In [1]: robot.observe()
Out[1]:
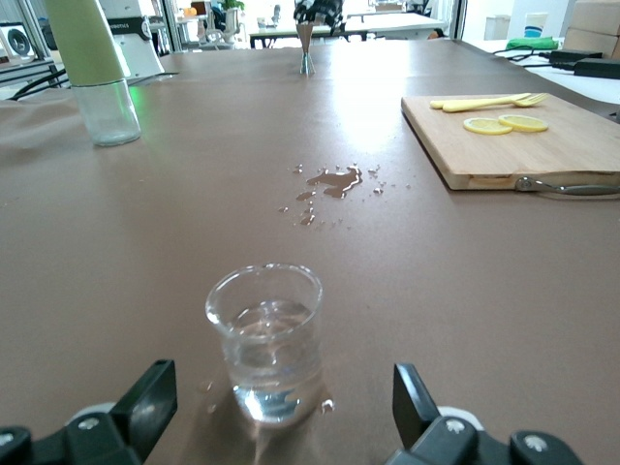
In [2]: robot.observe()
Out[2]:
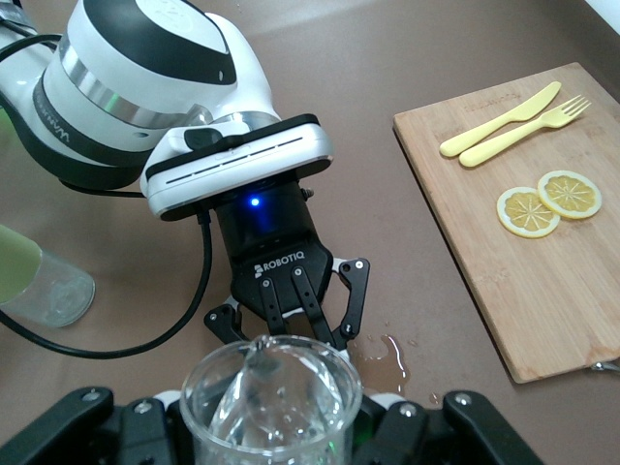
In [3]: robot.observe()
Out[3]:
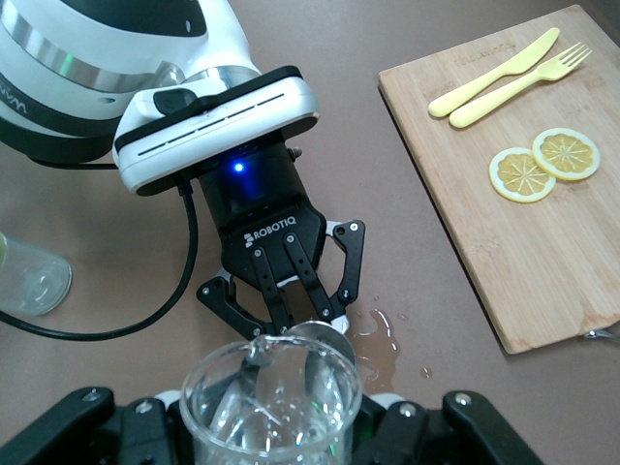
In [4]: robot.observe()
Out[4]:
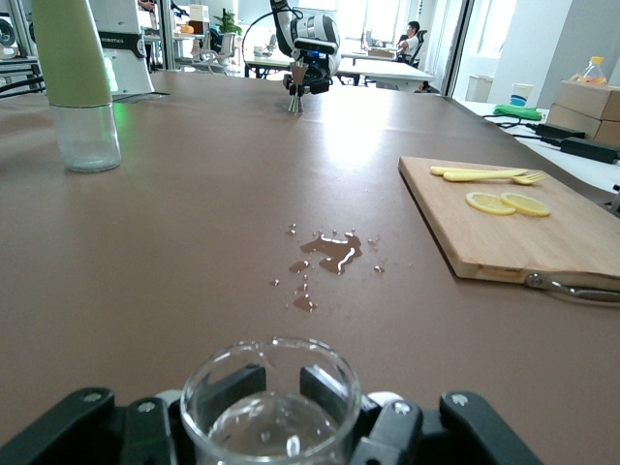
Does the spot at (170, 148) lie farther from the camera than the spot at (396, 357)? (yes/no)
yes

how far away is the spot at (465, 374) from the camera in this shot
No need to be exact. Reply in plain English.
About 24 cm.

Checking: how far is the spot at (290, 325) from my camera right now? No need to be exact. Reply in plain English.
26 cm, roughly.

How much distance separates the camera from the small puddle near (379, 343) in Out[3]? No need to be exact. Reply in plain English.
That's 34 cm.

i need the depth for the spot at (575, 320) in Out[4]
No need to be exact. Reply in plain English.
29 cm.

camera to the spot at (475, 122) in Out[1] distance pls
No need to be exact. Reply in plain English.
I'd say 47 cm.

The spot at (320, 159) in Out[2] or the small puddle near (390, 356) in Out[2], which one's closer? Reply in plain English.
It looks like the spot at (320, 159) in Out[2] is nearer.

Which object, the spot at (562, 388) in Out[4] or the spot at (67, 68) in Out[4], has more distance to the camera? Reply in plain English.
It would be the spot at (67, 68) in Out[4].

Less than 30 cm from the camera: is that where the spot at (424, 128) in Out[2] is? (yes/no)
no

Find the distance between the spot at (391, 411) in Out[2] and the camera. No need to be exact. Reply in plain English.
It's roughly 11 cm from the lens.

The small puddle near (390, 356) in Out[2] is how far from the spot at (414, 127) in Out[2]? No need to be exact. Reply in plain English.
~27 cm

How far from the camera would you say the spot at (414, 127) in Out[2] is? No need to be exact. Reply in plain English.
46 cm from the camera.

